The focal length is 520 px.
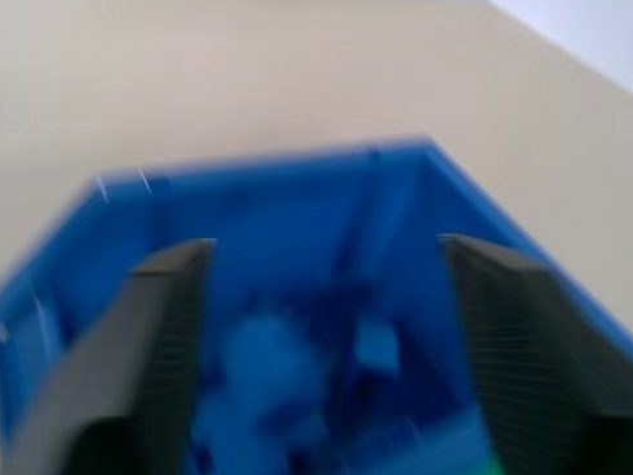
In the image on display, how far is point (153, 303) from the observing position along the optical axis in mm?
71

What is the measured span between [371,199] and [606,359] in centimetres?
17.5

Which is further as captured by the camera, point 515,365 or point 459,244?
point 459,244

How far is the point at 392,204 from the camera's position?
242 mm

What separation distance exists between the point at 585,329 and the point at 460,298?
2.9 centimetres

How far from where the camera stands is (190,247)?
0.309 feet

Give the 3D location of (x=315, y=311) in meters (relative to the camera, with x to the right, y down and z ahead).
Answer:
(0.000, 0.034, 0.240)

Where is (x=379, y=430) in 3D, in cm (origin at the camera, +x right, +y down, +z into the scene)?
(2.5, 7.5, 20.5)

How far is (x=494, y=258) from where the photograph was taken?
0.085m

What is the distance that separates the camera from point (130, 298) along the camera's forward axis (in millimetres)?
72

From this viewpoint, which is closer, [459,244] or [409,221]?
[459,244]

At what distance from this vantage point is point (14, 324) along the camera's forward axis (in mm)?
161

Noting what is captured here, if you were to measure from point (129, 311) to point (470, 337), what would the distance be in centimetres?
5.7

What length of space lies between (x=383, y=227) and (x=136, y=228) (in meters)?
0.117

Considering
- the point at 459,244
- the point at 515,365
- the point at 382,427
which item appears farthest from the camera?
the point at 382,427

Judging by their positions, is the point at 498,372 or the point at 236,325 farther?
the point at 236,325

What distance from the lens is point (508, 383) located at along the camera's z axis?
76 millimetres

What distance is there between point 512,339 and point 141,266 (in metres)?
0.057

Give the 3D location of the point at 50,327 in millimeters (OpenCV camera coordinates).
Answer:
(-81, 27, 156)

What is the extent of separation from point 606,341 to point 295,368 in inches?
6.20

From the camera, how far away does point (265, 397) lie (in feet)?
0.659

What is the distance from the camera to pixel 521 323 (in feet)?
0.238

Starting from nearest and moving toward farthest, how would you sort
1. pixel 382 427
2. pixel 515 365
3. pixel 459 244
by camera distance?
pixel 515 365, pixel 459 244, pixel 382 427
